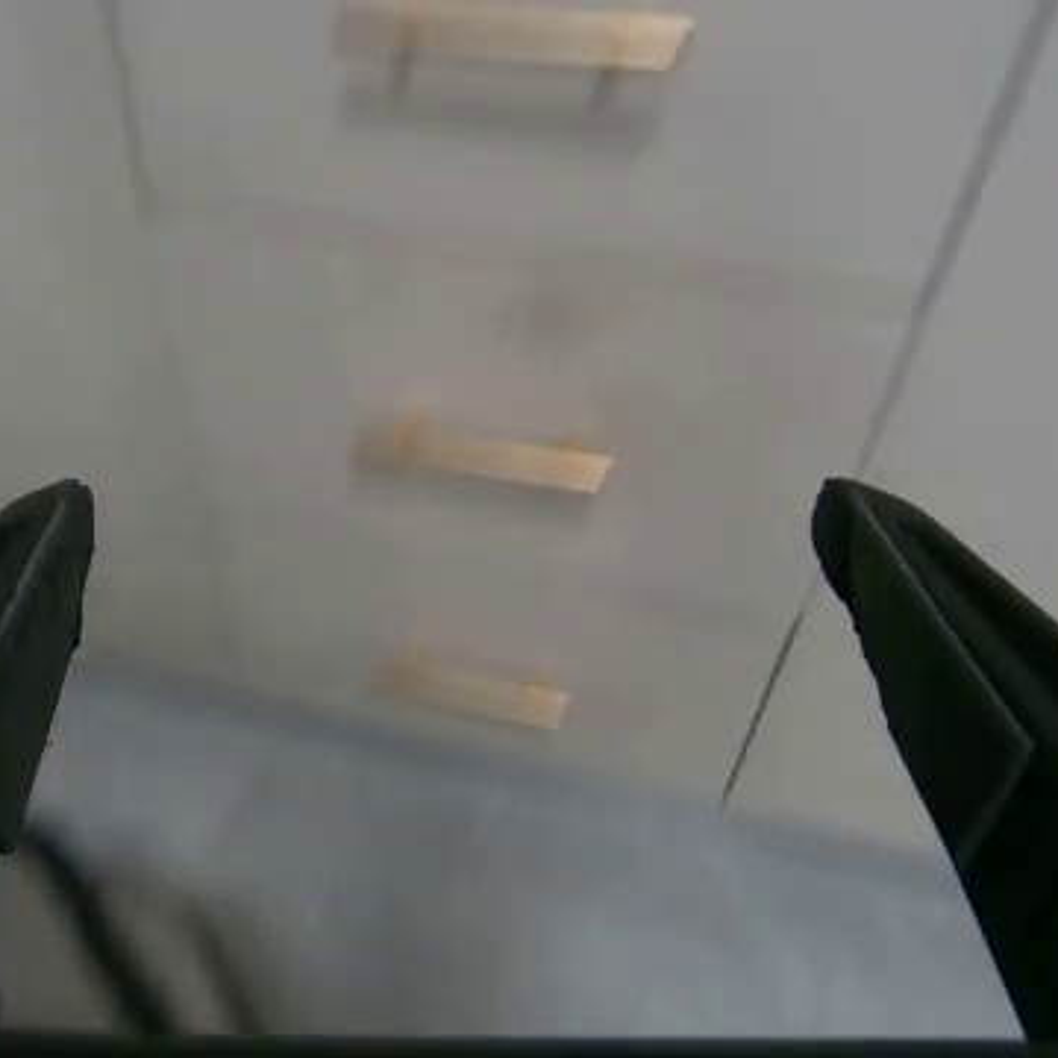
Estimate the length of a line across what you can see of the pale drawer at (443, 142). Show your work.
Physical size ≈ 35.9 cm
Opposite edges: (142, 142), (974, 142)
Size in pixels = 974 - 142 = 832 px
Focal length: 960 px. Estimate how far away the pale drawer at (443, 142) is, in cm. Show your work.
Distance = focal length * physical size / size in pixels = 960 * 35.9 / 832 = 41.4 cm
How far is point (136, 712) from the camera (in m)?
0.836
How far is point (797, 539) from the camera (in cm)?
51.7
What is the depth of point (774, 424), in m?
0.472
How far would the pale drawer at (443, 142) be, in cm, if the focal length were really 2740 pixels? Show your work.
Distance = focal length * physical size / size in pixels = 2740 * 35.9 / 832 = 118.2 cm
